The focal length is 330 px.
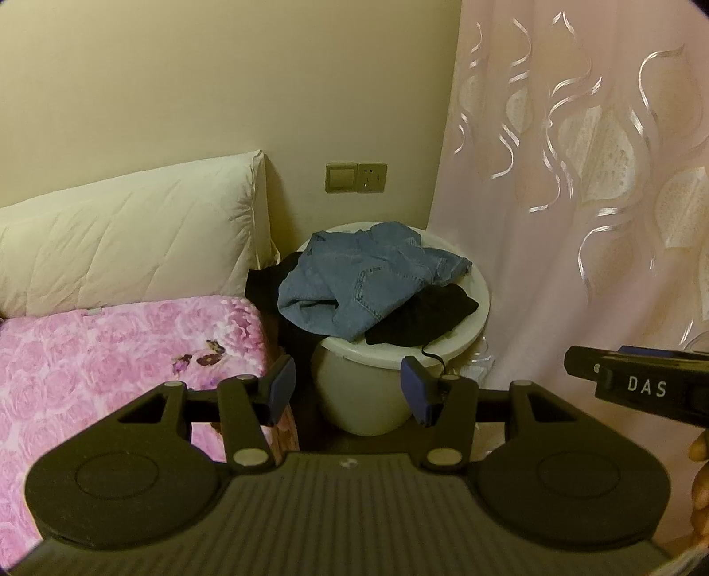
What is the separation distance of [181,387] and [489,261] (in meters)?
0.840

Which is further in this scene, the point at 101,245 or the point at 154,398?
the point at 101,245

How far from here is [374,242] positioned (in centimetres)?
80.0

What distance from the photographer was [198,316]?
708 mm

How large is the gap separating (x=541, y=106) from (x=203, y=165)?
0.779 meters

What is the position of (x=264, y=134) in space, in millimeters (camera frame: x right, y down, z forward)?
(-221, -389, 791)

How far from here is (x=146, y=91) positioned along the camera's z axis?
0.620 m

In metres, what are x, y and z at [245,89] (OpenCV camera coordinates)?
(-0.258, -0.485, 0.700)

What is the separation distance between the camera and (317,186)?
92.7 cm

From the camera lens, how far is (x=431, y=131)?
0.888 m

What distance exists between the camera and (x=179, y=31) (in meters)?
0.549

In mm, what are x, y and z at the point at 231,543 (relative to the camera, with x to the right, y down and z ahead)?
(-18, 41, 37)

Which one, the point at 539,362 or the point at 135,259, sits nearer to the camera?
the point at 539,362

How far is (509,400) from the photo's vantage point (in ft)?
0.275

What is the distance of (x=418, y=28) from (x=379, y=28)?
0.109 meters

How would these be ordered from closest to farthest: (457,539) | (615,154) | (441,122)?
(457,539) < (615,154) < (441,122)

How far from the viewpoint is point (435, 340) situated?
0.688m

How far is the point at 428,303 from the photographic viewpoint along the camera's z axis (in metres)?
0.708

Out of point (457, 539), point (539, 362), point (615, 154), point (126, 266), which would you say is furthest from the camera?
point (126, 266)

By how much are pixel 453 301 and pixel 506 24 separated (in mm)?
664

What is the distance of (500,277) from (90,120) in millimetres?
1162

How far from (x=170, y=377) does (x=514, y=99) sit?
36.99 inches

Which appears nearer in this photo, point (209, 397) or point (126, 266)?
point (209, 397)
